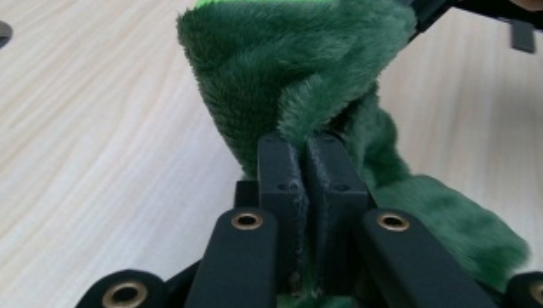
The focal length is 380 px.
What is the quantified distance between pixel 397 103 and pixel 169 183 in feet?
0.614

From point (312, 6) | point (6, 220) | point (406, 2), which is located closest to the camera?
point (312, 6)

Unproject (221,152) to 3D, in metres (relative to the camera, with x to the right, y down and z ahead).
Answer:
(-0.035, -0.001, 0.263)

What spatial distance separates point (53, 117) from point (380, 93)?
25.2cm

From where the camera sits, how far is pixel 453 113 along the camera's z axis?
30.3cm

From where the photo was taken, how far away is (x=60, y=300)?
201mm

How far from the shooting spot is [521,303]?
56mm

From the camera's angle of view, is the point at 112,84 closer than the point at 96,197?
No

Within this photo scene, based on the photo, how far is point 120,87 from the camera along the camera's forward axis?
0.289 meters

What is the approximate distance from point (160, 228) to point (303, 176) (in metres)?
0.155

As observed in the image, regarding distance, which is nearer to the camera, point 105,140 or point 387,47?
point 387,47

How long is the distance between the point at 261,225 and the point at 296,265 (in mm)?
16

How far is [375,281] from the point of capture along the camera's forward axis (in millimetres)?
70

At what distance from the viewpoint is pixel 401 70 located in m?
0.327

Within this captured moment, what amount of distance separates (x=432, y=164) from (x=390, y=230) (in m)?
0.223

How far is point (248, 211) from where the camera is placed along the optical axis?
0.247ft

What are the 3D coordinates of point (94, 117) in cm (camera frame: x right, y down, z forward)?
(-12.9, -2.7, 27.1)

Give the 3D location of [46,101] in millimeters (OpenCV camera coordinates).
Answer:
(-169, -39, 276)

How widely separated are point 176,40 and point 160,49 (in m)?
0.017

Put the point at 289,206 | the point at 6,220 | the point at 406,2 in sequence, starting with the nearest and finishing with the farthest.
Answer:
the point at 289,206 → the point at 406,2 → the point at 6,220

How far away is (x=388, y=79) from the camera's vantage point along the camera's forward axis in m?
0.320

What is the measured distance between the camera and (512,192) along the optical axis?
0.870 ft

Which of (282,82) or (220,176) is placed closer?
(282,82)
